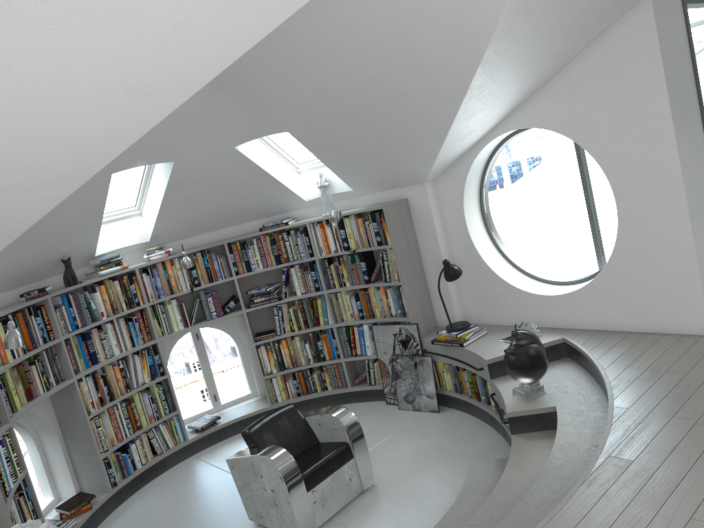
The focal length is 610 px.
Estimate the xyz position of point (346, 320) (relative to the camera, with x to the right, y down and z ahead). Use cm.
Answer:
(-6, 80, 654)

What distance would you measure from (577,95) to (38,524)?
445cm

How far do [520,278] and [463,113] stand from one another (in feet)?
6.38

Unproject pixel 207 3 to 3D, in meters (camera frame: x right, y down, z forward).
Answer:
(-0.47, -0.79, 1.99)

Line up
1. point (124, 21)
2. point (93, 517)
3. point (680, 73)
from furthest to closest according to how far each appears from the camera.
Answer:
point (93, 517) > point (680, 73) > point (124, 21)

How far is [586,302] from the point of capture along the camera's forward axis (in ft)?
16.7

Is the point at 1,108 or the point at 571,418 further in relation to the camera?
the point at 571,418

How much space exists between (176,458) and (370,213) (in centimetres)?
318

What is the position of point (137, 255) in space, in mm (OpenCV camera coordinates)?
(-2255, 102, 6416)

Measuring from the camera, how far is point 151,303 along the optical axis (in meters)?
6.13

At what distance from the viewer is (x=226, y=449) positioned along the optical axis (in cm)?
626

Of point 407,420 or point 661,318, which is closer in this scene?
point 661,318

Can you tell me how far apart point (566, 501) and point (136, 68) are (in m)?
2.71

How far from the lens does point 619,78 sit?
4398 mm

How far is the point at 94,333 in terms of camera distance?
18.9ft

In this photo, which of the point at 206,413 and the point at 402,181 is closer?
the point at 402,181

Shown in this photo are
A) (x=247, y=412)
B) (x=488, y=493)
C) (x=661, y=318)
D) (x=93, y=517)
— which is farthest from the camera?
(x=247, y=412)

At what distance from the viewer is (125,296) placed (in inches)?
237

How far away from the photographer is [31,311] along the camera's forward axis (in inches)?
206

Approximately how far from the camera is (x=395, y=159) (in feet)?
17.9

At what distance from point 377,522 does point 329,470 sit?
1.64 feet

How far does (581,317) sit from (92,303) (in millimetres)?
4419

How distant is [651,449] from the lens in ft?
10.5
